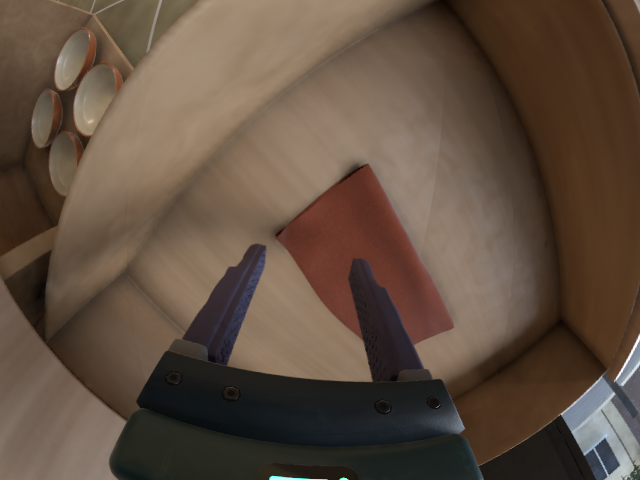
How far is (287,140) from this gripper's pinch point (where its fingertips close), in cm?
9.5

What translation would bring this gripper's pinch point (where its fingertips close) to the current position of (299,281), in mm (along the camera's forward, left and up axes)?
(58, 11, -23)

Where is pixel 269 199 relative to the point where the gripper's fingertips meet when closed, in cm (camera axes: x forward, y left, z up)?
(3.0, 3.3, 4.9)

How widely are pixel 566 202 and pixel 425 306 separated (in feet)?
0.629

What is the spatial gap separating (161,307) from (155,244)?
0.275ft

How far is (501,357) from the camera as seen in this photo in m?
0.281

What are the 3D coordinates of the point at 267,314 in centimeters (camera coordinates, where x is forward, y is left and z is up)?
(24.1, 5.4, -7.6)

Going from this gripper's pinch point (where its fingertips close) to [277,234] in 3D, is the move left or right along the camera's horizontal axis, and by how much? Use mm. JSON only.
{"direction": "left", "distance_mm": 28}

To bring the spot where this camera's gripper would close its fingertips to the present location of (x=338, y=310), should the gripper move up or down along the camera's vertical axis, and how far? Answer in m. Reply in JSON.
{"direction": "down", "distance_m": 0.054}

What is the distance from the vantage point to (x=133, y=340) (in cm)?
19.0

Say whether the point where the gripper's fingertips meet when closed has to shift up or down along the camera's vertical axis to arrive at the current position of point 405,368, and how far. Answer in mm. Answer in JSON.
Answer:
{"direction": "down", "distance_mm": 30}

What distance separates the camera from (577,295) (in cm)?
19.4

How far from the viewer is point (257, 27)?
6.6 cm

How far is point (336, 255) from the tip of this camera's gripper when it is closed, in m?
0.052

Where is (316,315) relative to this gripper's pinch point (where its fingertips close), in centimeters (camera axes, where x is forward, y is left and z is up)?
(7.3, -0.4, -6.1)

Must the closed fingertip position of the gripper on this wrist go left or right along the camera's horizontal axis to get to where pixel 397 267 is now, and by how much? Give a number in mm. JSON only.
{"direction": "right", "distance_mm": 78}

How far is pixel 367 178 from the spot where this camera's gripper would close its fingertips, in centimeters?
7.8

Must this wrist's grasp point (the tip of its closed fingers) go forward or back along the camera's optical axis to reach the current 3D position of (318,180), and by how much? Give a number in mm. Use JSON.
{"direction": "forward", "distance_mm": 24}

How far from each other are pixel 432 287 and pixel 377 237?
7.7 cm

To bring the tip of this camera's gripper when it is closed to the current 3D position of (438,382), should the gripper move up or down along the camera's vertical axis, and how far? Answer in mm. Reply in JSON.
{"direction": "down", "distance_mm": 26}
